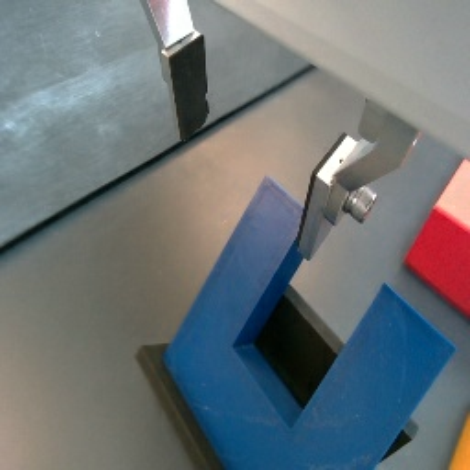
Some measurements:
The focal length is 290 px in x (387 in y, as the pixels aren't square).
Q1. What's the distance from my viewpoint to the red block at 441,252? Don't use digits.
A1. eight inches

